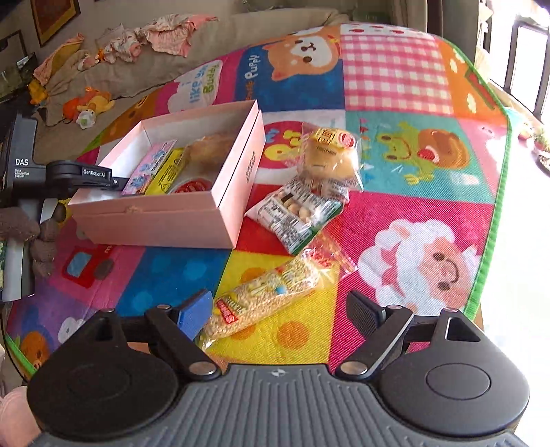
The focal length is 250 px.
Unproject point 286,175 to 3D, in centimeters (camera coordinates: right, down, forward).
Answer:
(0.9, -6.7, 30.2)

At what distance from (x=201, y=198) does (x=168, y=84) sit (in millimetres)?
467

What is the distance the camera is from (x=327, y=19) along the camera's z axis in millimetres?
758

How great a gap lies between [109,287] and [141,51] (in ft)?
4.420

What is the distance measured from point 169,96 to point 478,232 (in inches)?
23.37

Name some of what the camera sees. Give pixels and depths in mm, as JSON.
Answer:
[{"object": "colourful play mat", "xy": [413, 213], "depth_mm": 239}, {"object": "green-labelled snack bag", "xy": [296, 213], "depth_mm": 235}, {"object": "wrapped bun", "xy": [329, 155], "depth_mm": 230}, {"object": "box", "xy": [165, 220], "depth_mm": 213}]

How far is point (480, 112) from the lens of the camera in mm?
313

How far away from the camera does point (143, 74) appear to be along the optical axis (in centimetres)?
104.9

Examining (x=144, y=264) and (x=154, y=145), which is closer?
(x=144, y=264)

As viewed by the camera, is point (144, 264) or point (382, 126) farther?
point (382, 126)

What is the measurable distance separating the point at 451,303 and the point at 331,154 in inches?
6.76

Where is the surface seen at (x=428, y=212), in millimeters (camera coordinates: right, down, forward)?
(158, -21, 237)

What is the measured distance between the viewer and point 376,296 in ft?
0.617

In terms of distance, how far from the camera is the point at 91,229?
0.243 m

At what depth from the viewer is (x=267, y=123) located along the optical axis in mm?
401

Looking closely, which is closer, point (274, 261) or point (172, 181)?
point (274, 261)

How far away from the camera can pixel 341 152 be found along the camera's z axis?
0.750ft

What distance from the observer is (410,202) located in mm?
250
